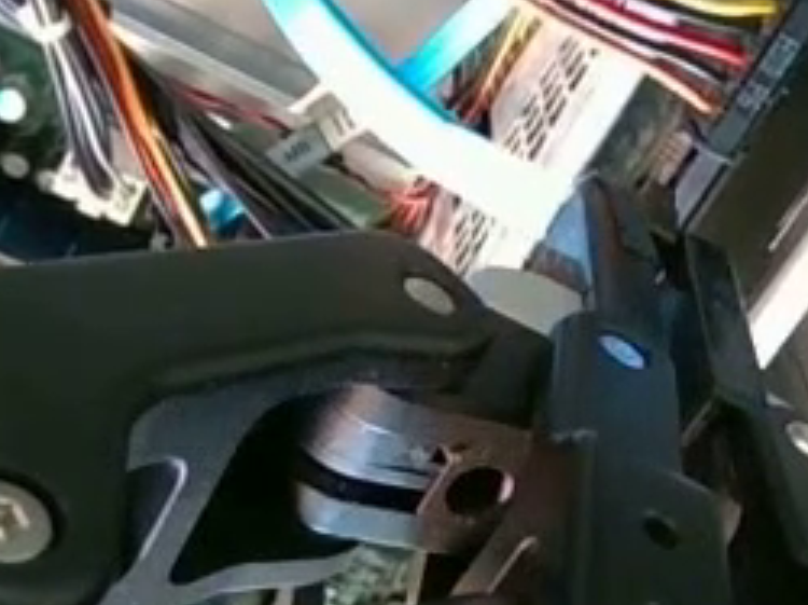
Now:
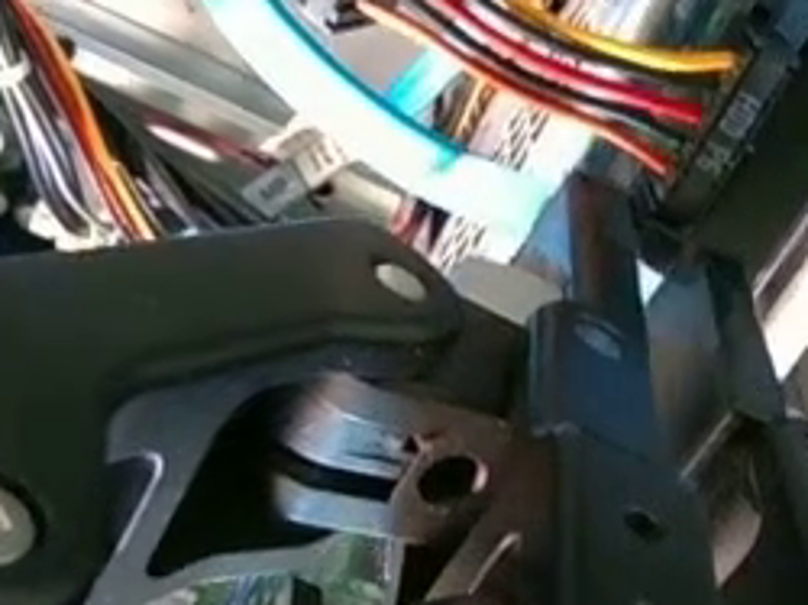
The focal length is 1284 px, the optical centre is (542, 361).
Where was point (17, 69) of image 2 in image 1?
[59, 26]
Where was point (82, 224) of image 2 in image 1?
[107, 184]
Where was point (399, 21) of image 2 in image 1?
out of view
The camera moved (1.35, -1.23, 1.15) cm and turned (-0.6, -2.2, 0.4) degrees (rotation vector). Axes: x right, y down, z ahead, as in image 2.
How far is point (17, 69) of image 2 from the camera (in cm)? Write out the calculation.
In image 1: (59, 26)
Lens distortion: small
Corrected for the turn = (59, 26) rotated by (0.6, 2.2, -0.4) degrees = (111, 19)
Shift in x = 111 − 17 = 94 px
Pixels from centre = 111 − 542 = -431 px
Depth = (focal length × move right − pixels from centre × move ahead) / shift = (1284 × 1.35 − (-431) × 1.15) / 94 = (1733.4 − (-495.65)) / 94 = 2229.05 / 94 = 23.7 cm
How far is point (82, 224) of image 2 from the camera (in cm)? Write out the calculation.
In image 1: (107, 184)
Lens distortion: small
Corrected for the turn = (107, 184) rotated by (0.6, 2.2, -0.4) degrees = (159, 175)
Shift in x = 159 − 82 = 77 px
Pixels from centre = 159 − 542 = -383 px
Depth = (focal length × move right − pixels from centre × move ahead) / shift = (1284 × 1.35 − (-383) × 1.15) / 77 = (1733.4 − (-440.45)) / 77 = 2173.85 / 77 = 28.2 cm
